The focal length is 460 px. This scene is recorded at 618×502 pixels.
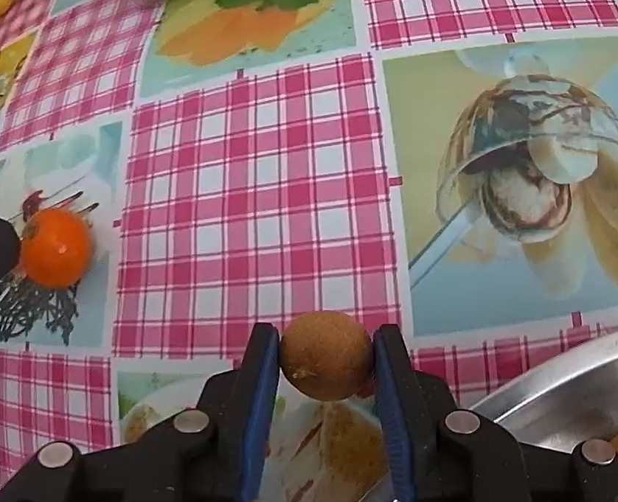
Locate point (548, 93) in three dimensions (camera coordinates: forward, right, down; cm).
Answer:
(15.6, 9.6, -6.2)

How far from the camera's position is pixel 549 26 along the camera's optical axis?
161 mm

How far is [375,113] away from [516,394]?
119 millimetres

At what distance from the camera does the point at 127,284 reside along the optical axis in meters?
0.189

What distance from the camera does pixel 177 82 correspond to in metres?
0.209

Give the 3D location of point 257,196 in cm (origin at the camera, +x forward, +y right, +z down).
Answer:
(18.0, -2.1, -2.2)

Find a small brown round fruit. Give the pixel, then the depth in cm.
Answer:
(326, 355), 11.2 cm

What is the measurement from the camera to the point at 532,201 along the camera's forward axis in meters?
0.149

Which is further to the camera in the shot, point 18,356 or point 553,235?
point 18,356

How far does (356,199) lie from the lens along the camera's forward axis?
0.552ft

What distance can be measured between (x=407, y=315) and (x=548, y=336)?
5.0 cm

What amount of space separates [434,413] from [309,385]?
39 mm

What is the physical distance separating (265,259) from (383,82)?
8.7 cm

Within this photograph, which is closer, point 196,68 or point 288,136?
point 288,136

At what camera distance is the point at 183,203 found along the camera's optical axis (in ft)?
0.623

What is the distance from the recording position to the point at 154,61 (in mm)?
218

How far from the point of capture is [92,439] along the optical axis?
175 millimetres

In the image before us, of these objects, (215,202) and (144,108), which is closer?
(215,202)
